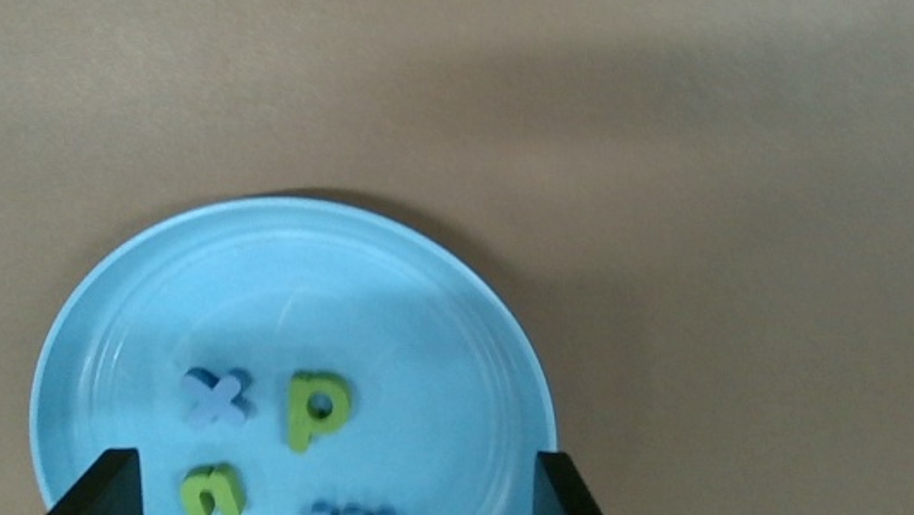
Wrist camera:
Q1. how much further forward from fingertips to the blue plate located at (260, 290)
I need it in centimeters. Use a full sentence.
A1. Projected onto the approach axis, the distance from the fingertips to the blue plate located at (260, 290) comes to 9.8 cm.

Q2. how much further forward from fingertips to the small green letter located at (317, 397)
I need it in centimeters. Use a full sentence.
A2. Projected onto the approach axis, the distance from the fingertips to the small green letter located at (317, 397) comes to 10.2 cm.

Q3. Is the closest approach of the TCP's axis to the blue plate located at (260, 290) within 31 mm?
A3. No.

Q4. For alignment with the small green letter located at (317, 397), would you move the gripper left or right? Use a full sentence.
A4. Relative to the gripper, the small green letter located at (317, 397) is on the left.

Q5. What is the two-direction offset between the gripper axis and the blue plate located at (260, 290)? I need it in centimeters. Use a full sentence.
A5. To line the gripper up with the blue plate located at (260, 290) in its own frame, it should move 3.6 cm to the left and 3.3 cm up.

